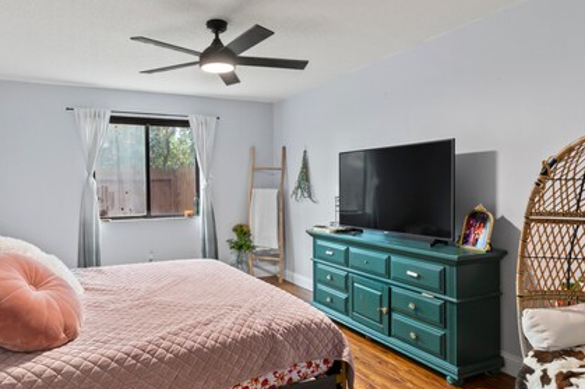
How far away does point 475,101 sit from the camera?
3.13 meters

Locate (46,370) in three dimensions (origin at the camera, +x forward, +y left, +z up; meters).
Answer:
(1.40, 0.93, -0.66)

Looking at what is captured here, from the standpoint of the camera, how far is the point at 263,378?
191 centimetres

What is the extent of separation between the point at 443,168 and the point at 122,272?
2506mm

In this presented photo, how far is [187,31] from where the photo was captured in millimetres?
2925

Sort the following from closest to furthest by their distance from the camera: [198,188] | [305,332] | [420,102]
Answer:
1. [305,332]
2. [420,102]
3. [198,188]

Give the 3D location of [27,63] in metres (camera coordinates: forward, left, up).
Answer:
(3.51, 2.50, 1.23)

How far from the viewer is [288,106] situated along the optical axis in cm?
536

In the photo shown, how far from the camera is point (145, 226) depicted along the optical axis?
4.82 meters

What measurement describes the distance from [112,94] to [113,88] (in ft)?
0.23

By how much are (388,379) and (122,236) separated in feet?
11.2

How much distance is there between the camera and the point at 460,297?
272 centimetres

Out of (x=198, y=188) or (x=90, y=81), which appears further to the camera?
(x=198, y=188)

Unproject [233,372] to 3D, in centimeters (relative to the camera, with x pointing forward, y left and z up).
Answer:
(178, 27, -81)

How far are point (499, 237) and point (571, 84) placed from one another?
106cm

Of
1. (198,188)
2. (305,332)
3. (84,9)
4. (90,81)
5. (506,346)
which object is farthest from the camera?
(198,188)

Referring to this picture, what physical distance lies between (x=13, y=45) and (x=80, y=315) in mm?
2586

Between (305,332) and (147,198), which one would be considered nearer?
(305,332)

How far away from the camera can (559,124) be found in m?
2.68

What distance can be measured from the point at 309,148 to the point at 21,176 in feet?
10.8

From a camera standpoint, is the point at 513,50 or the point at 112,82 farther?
the point at 112,82

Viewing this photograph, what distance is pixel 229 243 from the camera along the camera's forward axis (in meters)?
5.20

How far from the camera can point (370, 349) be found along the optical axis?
10.8ft
